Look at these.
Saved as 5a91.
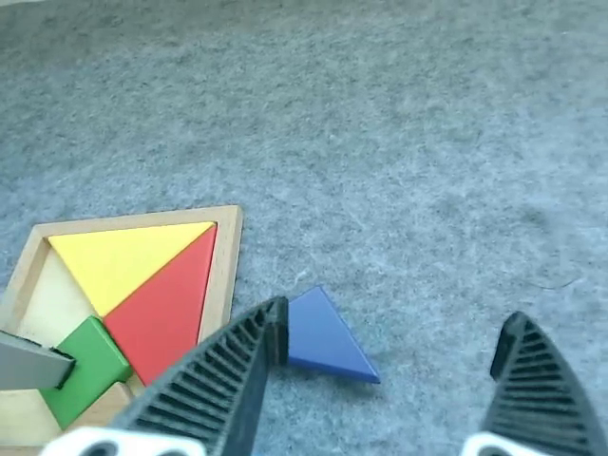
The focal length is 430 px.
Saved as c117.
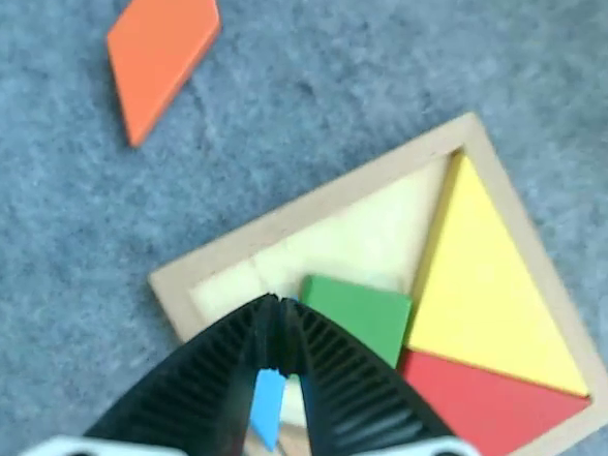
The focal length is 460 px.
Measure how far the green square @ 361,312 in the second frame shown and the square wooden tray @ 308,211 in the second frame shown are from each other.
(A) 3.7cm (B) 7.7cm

A

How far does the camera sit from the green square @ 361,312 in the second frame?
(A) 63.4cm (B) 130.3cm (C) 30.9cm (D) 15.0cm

D

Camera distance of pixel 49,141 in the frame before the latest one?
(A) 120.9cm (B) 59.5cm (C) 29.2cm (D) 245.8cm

C

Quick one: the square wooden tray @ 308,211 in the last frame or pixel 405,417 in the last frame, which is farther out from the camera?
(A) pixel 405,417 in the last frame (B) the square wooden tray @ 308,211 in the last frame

B

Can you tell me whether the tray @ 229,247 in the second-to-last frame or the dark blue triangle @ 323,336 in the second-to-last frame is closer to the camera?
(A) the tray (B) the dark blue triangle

B

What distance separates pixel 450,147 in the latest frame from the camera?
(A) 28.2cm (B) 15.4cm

B

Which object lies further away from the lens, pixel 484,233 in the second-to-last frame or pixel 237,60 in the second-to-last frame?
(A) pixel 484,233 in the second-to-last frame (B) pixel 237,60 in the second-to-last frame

B

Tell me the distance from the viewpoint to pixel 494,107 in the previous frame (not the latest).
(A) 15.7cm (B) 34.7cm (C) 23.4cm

C

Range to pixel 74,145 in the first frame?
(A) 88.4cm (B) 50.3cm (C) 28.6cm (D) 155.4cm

C

